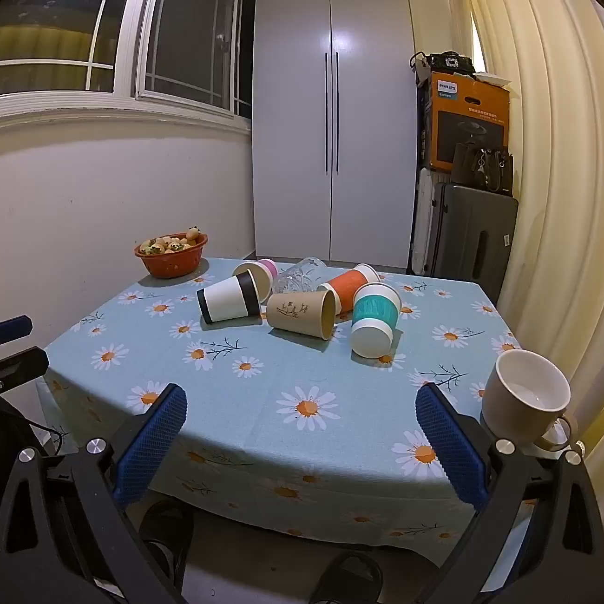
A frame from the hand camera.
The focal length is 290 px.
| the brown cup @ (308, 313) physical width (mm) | 57 |
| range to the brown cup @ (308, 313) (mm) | 379 |
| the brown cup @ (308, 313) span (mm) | 102 |
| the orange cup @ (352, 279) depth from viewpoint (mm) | 455 |
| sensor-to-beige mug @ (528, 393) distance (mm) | 250 |
